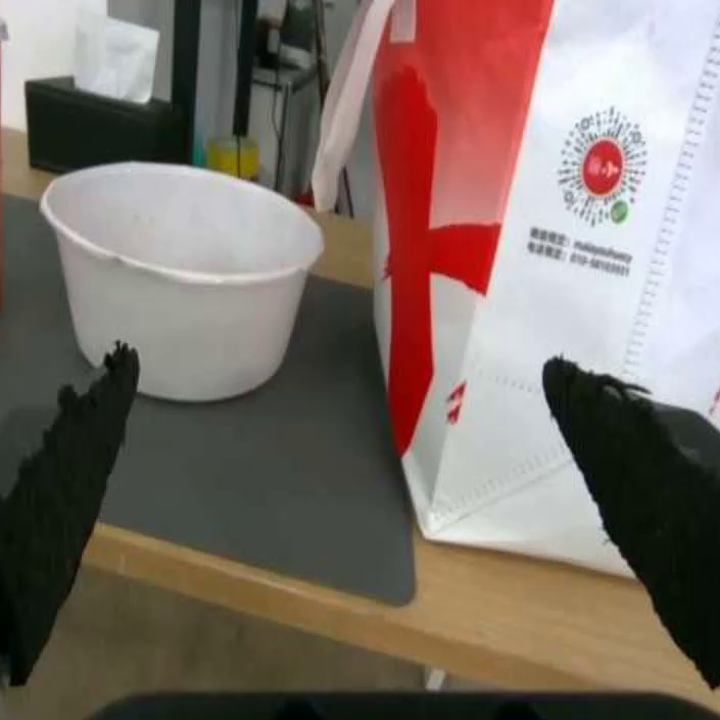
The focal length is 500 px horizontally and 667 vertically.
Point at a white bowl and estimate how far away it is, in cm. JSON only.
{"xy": [182, 276], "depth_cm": 33.1}
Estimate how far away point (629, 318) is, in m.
0.282
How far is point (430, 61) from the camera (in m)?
0.301
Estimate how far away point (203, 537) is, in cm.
30.4
